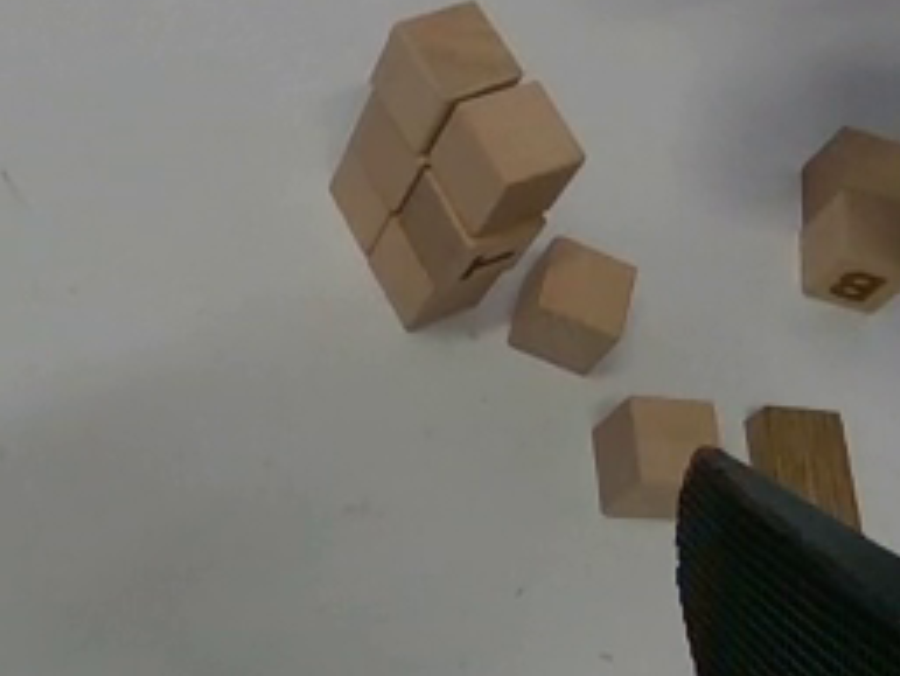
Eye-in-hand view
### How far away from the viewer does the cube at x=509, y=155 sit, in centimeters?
Roughly 39.2 cm.

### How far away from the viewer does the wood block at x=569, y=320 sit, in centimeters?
Roughly 44.5 cm.

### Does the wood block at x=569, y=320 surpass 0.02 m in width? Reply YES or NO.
YES.

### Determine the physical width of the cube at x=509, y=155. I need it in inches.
Roughly 1.6 in.

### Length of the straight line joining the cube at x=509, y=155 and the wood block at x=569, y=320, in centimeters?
Roughly 7.6 cm.

